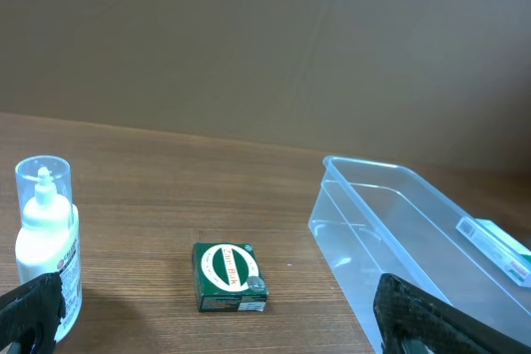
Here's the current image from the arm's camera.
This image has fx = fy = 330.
- distance gripper fingertips→the bottle? Reply in plain English.
- Around 14.5 centimeters to the bottle.
- Fingertips to the container located at x=434, y=257, what's the distance? Reply in plain English.
- 38.1 centimeters from the fingertips.
- tool tip to the small green box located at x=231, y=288, distance please
Reply in plain English.
- 20.3 centimeters, roughly.
